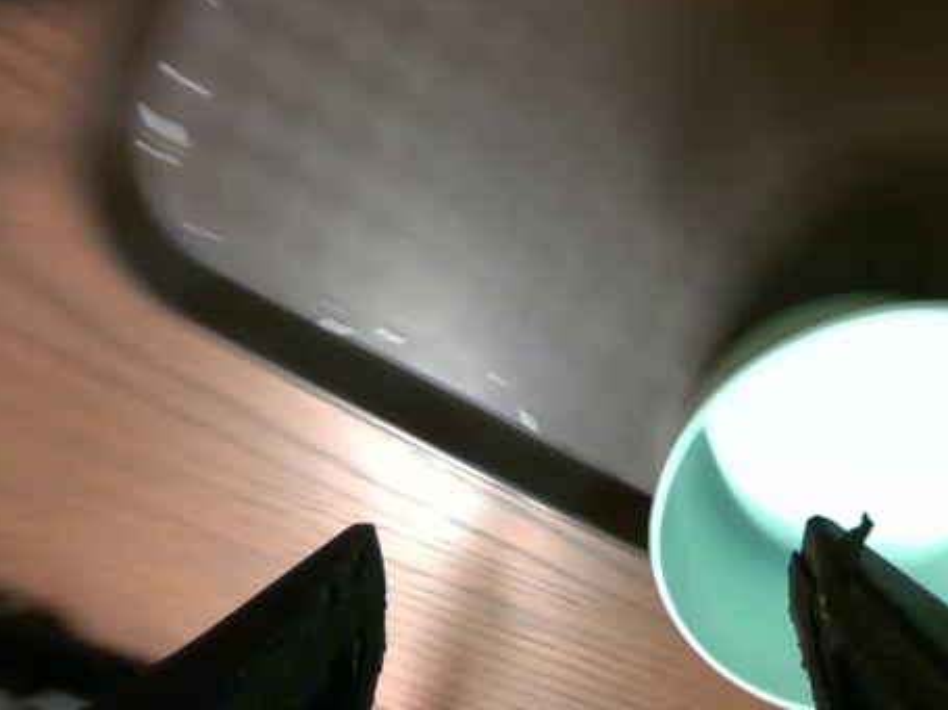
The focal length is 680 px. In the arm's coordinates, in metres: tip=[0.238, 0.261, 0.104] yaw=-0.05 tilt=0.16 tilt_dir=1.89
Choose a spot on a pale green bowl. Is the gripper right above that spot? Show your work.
Pale green bowl: at (928, 415)
Going straight down, the gripper lands at: (600, 345)
Error right in the picture ≈ 0.097 m
Error up in the picture ≈ -0.019 m
Picture right, in the arm's axes = (cos(yaw), sin(yaw)) = (cos(-0.05), sin(-0.05)) = (0.999, -0.050)
Picture up, in the arm's axes = (-sin(yaw), cos(yaw)) = (0.050, 0.999)
Move = error right × picture right + error up × picture up = 0.097 × (0.999, -0.050) + (-0.019) × (0.050, 0.999) = (0.096, -0.024) m
Target = tip + move = (0.238, 0.261) + (0.096, -0.024) = (0.334, 0.237) m
Distance to move = √(0.096² + (-0.024)²) = 0.099 m
Lined up (within 0.02 m)? 0.099 ≥ 0.02, so no
